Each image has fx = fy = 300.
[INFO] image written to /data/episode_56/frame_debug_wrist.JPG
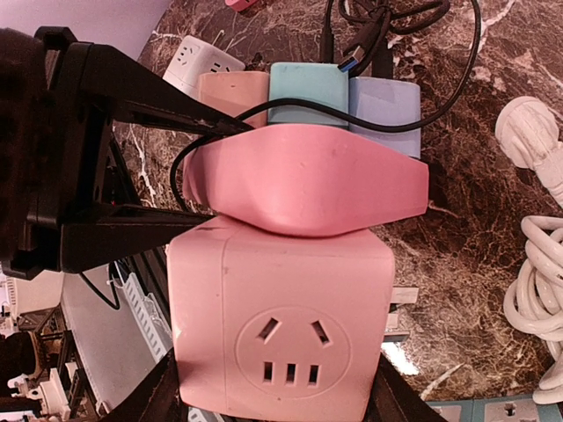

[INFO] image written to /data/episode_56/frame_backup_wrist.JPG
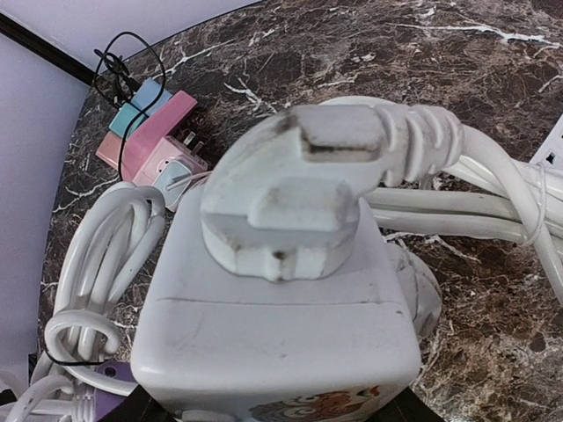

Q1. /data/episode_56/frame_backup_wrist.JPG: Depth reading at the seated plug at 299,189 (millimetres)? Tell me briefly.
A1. 52 millimetres, roughly.

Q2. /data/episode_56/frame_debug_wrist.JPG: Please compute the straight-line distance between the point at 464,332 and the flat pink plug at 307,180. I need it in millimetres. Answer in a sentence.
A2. The distance is about 159 millimetres.

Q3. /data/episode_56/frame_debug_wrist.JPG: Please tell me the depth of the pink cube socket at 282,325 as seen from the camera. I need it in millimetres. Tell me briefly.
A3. Estimated at 72 millimetres.

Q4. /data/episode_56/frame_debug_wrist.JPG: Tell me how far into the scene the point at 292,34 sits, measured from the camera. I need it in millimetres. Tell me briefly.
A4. About 252 millimetres.

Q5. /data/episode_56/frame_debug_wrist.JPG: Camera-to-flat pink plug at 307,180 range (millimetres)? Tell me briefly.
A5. Estimated at 78 millimetres.

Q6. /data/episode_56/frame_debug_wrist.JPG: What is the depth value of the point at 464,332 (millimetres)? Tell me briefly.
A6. Around 154 millimetres.

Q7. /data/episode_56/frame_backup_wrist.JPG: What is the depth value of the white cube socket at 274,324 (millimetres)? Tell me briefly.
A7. Depth: 50 millimetres.

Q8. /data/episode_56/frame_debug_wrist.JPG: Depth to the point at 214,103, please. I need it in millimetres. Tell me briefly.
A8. Close to 149 millimetres.

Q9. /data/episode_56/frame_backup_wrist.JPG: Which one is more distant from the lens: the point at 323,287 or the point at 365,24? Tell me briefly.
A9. Probably the point at 365,24.

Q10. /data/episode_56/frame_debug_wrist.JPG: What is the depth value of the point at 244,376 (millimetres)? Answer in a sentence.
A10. The point at 244,376 sits about 75 millimetres away.

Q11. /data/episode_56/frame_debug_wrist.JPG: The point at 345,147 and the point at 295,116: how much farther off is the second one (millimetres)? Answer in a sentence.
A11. That's about 60 millimetres.

